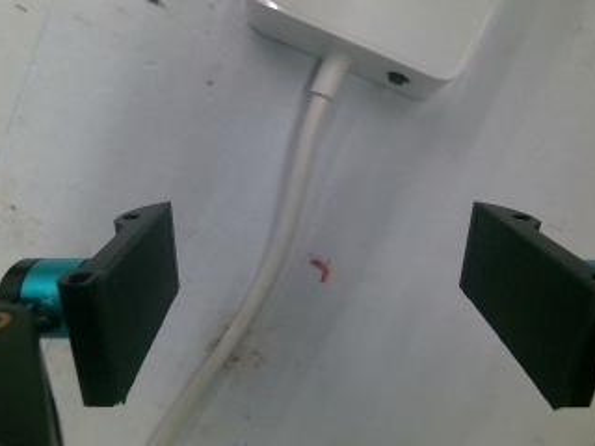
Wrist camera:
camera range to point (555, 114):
172 millimetres.
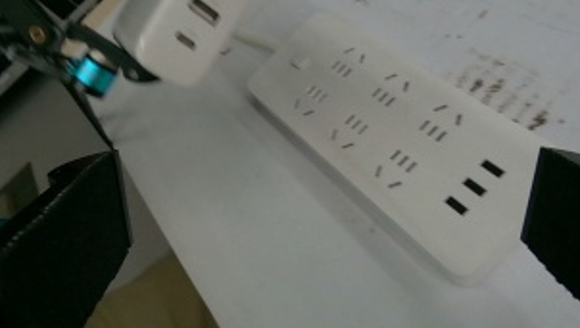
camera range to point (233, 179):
336 millimetres.
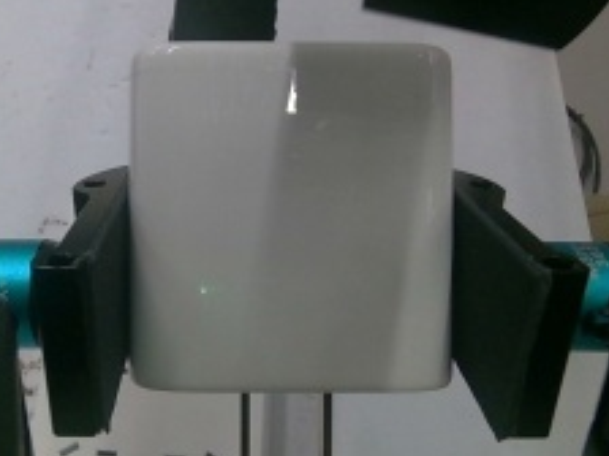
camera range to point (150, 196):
74 millimetres.
